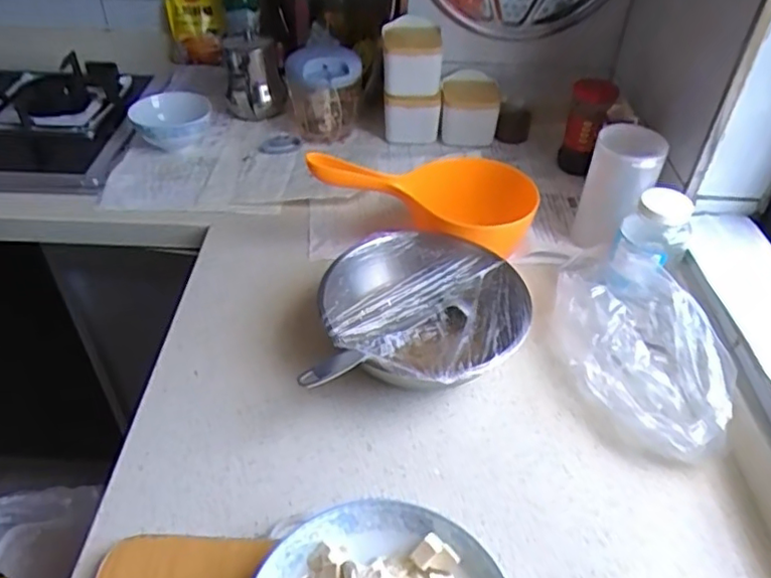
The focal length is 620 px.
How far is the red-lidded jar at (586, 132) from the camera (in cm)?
95.4
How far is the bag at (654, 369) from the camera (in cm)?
64.8
